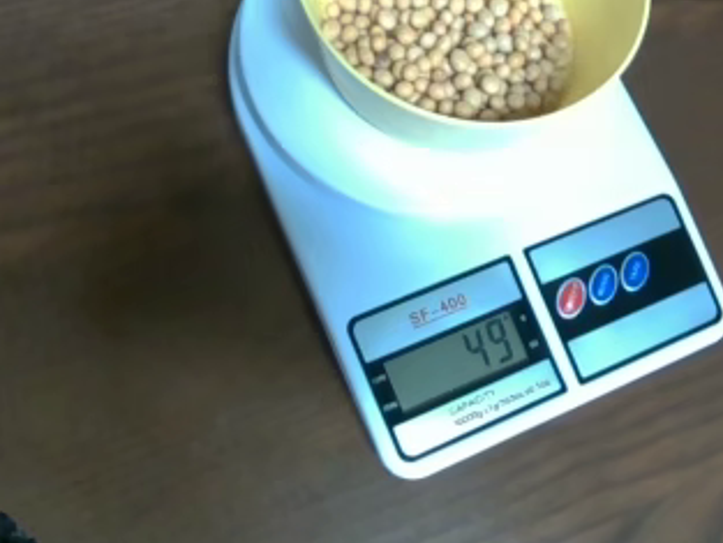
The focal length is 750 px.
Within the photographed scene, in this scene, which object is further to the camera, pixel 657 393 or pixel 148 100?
pixel 148 100

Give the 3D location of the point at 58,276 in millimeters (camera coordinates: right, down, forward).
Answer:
(-113, 2, 287)

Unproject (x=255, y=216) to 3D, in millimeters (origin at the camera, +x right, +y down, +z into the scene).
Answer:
(-41, -21, 300)

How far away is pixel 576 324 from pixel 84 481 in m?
0.186

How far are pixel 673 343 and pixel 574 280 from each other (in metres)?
0.046

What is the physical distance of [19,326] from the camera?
0.280 meters

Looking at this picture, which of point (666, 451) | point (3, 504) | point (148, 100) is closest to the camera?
point (3, 504)

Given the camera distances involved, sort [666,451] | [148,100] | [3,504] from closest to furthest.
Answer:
1. [3,504]
2. [666,451]
3. [148,100]

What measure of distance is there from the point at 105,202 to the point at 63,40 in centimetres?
7.4

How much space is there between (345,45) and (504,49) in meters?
0.058

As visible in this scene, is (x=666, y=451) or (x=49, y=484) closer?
(x=49, y=484)

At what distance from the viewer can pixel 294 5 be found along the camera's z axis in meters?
0.281

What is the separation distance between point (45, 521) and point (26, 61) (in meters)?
0.180

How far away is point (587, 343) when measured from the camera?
0.277 meters

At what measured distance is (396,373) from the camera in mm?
266

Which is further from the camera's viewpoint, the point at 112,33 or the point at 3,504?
the point at 112,33

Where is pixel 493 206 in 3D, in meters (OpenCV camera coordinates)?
(0.049, -0.024, 0.278)

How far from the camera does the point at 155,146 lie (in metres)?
0.305

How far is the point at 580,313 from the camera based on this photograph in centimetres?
27.9

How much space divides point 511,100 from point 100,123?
162 mm

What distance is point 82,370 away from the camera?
0.276 meters

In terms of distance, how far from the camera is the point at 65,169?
0.983 feet

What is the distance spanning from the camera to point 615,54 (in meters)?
0.252
